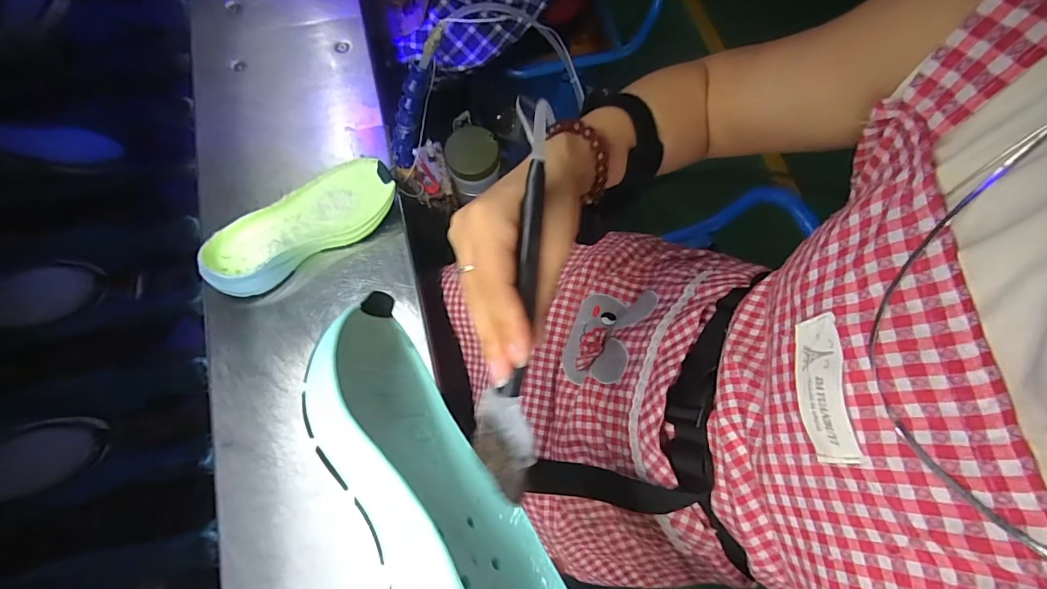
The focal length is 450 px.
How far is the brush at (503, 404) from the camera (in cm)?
23.3
